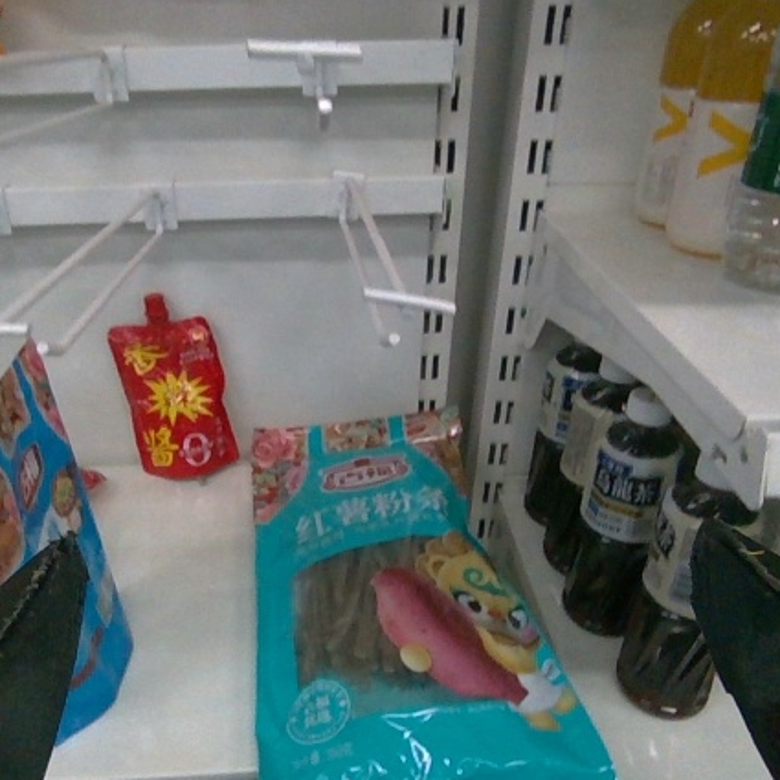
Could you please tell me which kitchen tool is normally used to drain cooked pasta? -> A colander
How far in front of the end effector tip, along its axis, is the teal packet at x=402, y=615? Use a full sentence. -> In the pointing direction, the distance still to close between the jaws and the teal packet at x=402, y=615 is 27.8 cm.
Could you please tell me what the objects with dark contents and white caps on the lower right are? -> Bottles of a dark drink
Lateral offset, tool tip to the teal packet at x=402, y=615? Use a full sentence. -> Measured left/right from the fingertips, the teal packet at x=402, y=615 sits 5.1 cm to the right.
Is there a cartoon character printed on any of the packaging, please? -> Yes, there is.
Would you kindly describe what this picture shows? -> A gripper's dark fingers frame white store shelves holding a few packaged foods and bottled drinks, with mostly empty display hooks above.
